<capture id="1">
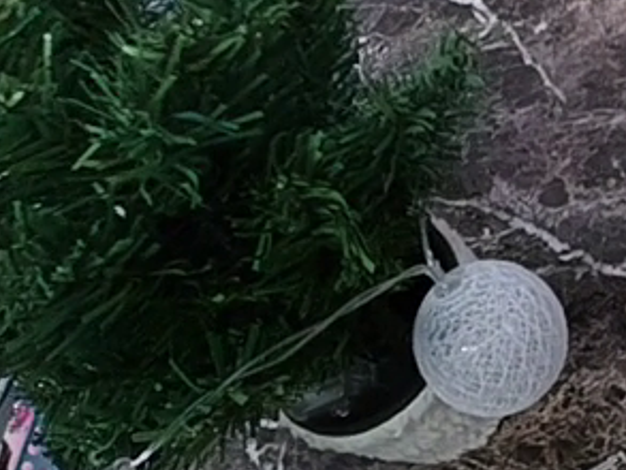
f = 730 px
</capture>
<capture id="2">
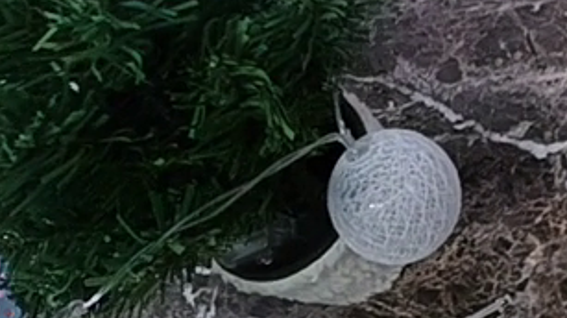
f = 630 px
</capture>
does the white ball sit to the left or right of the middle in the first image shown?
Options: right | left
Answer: right
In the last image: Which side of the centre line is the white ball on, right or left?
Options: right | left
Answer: right
